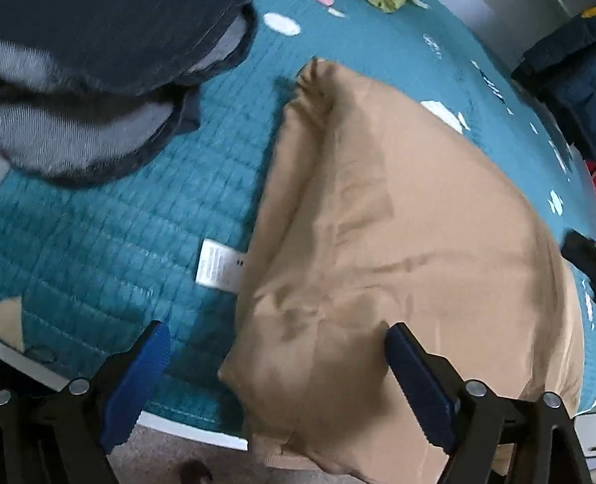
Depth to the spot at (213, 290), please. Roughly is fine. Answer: 6 inches
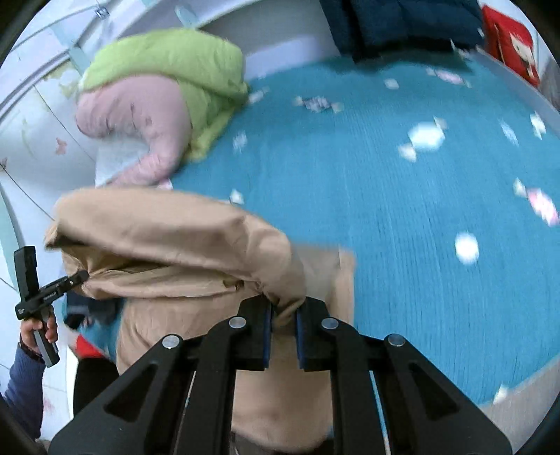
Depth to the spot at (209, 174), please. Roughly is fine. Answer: 22 inches
